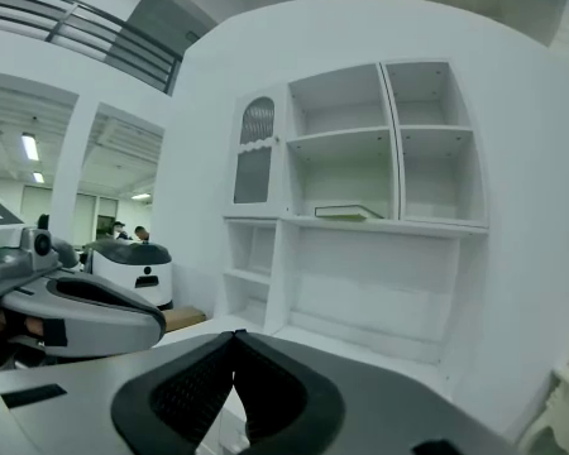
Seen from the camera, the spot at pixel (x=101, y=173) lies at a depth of 272.0 centimeters.
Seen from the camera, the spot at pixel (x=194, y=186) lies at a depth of 134.7 centimeters.
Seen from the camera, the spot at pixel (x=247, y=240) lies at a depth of 100.4 centimeters.
